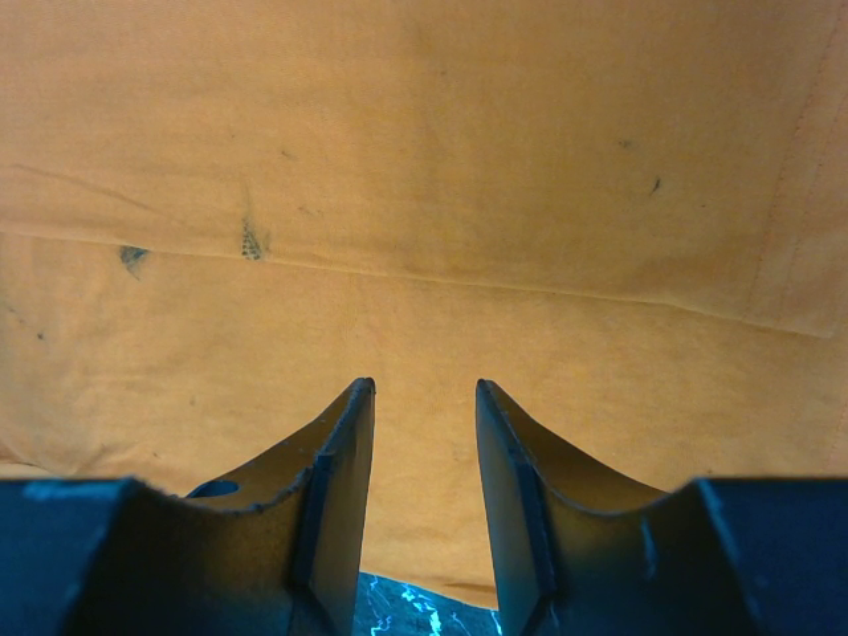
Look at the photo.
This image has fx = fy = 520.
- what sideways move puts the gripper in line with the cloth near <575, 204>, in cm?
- 4.5 centimeters to the right
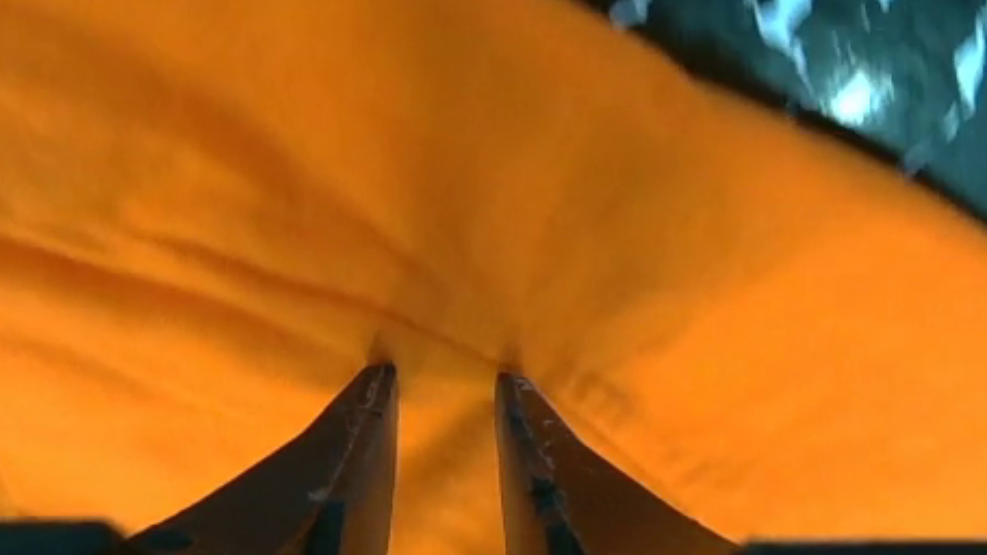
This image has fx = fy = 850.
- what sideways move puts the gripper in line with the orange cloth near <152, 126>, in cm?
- 4.4 centimeters to the left
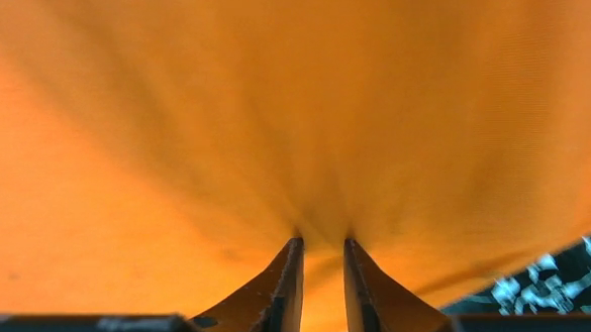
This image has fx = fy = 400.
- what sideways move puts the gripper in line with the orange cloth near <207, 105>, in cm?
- 3.4 centimeters to the left
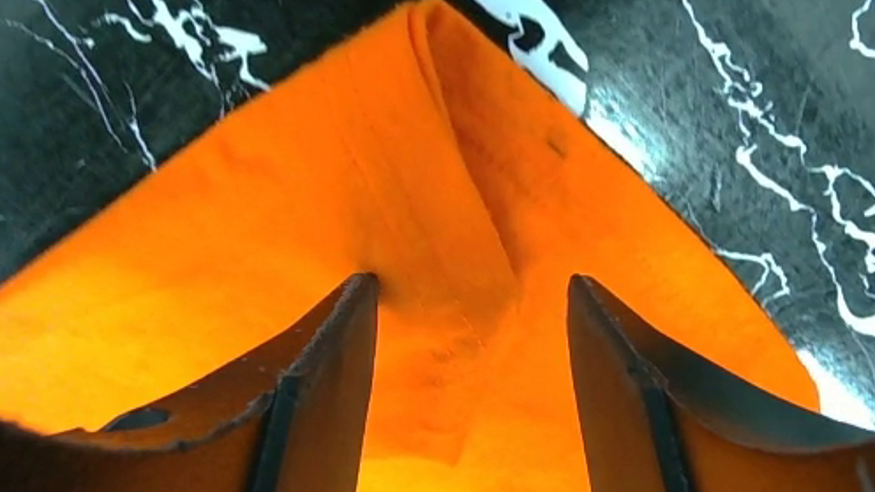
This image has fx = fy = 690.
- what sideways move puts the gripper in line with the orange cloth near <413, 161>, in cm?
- 1.2 centimeters to the left
